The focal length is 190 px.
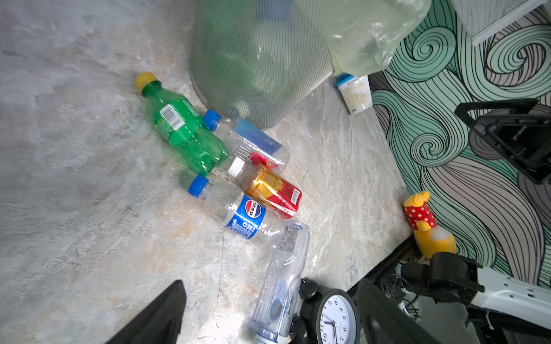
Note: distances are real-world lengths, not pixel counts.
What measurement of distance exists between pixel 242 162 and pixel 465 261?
1.609 feet

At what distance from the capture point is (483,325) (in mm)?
620

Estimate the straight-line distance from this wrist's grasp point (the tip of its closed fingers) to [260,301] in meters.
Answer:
0.25

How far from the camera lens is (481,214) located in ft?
1.95

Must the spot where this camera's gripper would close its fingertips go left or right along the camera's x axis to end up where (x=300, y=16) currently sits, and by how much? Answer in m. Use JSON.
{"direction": "right", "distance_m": 0.029}

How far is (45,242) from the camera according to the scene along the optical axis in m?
0.21

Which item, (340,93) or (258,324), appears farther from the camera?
(340,93)

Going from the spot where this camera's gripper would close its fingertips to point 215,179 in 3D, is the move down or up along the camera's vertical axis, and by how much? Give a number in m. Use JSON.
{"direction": "up", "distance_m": 0.047}

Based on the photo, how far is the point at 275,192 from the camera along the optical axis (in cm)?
31.7

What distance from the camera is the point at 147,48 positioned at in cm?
33.5

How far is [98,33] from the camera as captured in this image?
30.1cm

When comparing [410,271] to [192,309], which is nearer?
[192,309]

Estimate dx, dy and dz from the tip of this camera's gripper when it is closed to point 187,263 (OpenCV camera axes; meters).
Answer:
(-0.119, 0.063, 0.181)

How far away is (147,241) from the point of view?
0.26 meters

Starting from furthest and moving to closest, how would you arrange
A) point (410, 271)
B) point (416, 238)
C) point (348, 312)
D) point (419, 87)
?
1. point (419, 87)
2. point (416, 238)
3. point (410, 271)
4. point (348, 312)

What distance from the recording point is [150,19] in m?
0.35

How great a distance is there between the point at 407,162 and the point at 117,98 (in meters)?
0.86

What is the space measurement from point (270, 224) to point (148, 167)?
0.643ft

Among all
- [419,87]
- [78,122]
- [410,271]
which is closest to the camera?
[78,122]

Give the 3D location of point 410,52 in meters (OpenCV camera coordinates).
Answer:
(0.475, -0.400, 0.660)

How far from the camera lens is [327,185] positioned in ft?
1.54

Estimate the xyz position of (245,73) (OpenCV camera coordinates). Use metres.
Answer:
(-0.037, -0.138, 0.276)

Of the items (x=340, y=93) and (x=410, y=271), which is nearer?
(x=410, y=271)

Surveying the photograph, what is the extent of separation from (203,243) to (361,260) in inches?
14.39

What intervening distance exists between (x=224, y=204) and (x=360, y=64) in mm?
244

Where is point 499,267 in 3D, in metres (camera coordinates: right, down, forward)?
(0.693, 0.255, 0.584)

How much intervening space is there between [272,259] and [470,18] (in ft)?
2.38
